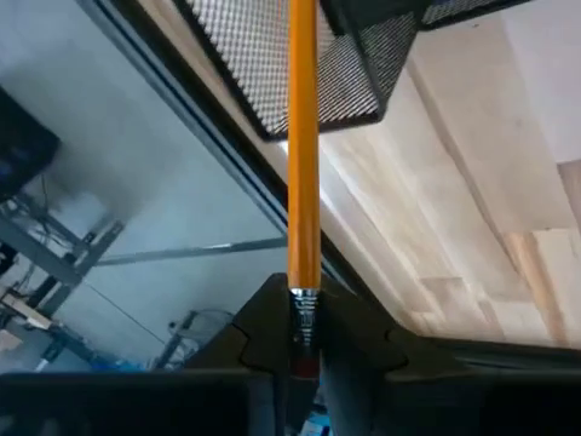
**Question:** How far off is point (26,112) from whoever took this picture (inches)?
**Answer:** 79.6

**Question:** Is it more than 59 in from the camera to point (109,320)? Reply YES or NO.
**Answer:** YES

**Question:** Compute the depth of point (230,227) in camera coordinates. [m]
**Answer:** 1.939

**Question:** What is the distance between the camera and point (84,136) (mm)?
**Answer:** 1951

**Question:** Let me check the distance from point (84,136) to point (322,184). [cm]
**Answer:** 199.8

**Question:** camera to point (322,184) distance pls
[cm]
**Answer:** 32.6

